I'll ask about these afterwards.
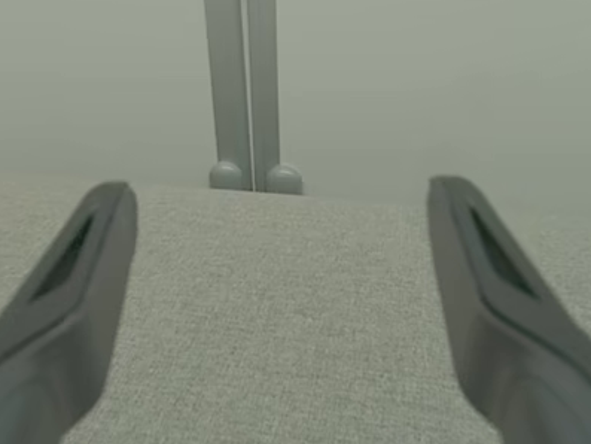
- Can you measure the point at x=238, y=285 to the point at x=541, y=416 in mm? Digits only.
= 318
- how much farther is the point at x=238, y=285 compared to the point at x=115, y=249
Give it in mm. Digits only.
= 296
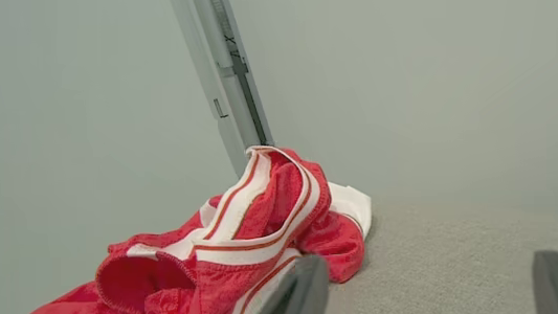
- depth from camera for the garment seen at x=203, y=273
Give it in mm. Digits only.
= 379
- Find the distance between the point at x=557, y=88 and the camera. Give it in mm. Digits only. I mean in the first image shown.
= 721
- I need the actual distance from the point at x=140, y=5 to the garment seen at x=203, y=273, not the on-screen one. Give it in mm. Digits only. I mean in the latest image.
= 710
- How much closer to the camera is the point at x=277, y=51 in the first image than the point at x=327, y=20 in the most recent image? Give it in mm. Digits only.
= 281
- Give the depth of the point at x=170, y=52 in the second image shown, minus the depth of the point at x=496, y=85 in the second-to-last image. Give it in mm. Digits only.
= 279
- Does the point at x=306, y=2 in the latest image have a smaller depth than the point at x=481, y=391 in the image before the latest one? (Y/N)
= N.
